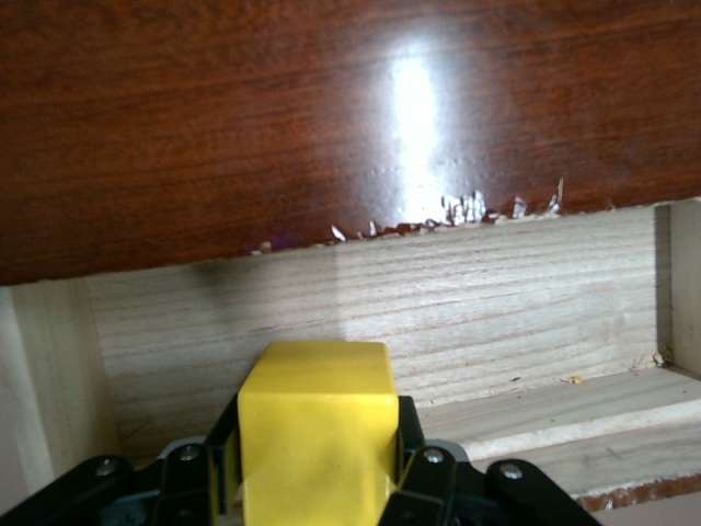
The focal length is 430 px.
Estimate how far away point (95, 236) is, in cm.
11.7
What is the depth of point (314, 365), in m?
0.15
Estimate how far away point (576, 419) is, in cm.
20.1
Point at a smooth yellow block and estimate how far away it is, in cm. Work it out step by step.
Position in the image: (318, 400)
Edge pixels: (241, 433), (395, 433)
Size in pixels = 395 - 241 = 154 px
Real size ≈ 4.7 cm
Depth = focal length × real size / size in pixels = 430 × 4.7 / 154 = 13.1 cm
